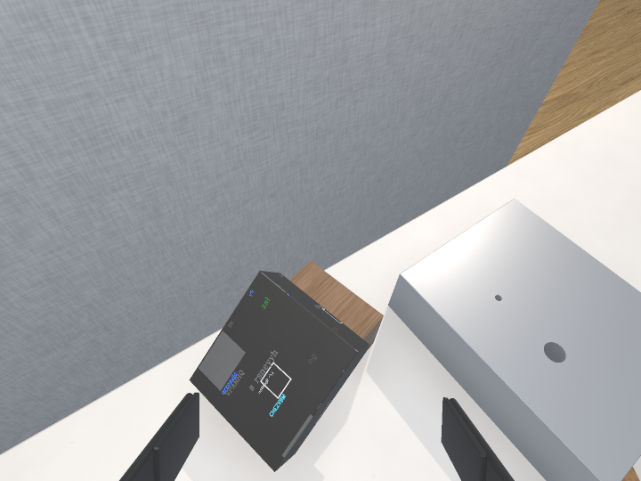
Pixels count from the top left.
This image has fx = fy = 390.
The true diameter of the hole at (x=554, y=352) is 16 millimeters.
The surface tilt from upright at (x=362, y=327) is 90 degrees.
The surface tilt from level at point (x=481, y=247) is 0 degrees.
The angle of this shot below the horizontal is 53 degrees.
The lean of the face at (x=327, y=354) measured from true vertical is 53 degrees.
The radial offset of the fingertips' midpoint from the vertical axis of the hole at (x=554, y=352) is 197 millimeters.
